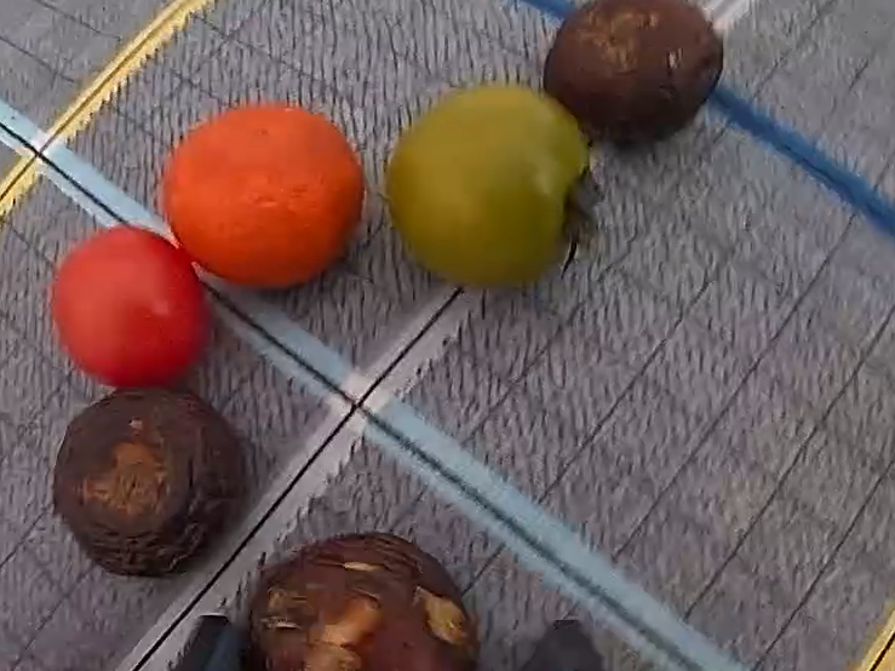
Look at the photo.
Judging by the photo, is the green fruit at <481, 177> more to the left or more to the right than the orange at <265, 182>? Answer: Right.
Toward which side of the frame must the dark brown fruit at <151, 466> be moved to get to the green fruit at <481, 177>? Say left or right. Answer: Right.
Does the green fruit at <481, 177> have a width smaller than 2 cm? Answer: No.
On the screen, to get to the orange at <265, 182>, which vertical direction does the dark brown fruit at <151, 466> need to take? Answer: Up.
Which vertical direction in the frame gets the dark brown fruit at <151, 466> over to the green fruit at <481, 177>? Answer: Up.
